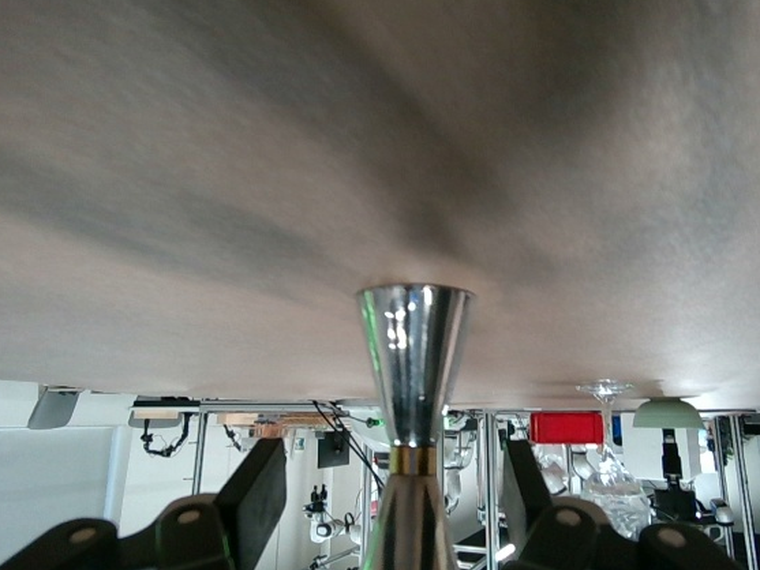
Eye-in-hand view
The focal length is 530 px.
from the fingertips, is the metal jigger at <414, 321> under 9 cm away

Yes

